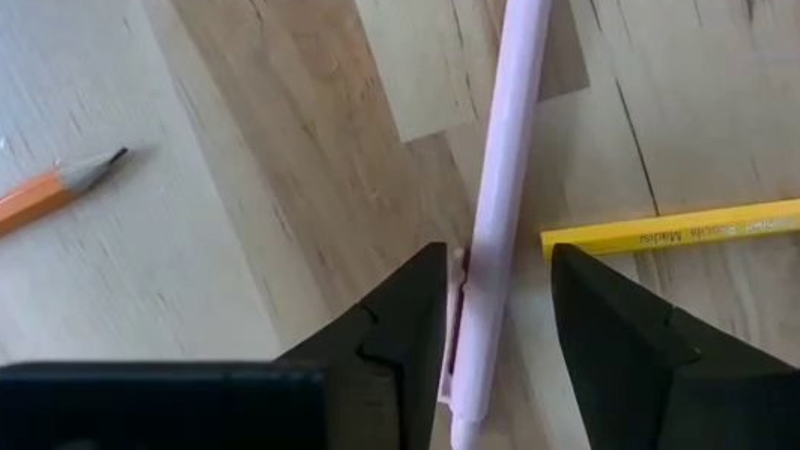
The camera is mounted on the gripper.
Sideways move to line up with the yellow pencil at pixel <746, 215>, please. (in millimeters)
55 mm to the right, more or less.
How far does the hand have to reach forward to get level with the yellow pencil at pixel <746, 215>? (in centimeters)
0.5 cm or so.
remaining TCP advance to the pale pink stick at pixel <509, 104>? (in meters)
Approx. 0.006 m.
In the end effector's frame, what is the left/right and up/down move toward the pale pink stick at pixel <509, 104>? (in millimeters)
Go 1 mm to the left and 36 mm up.
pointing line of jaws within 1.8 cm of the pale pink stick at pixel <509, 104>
no
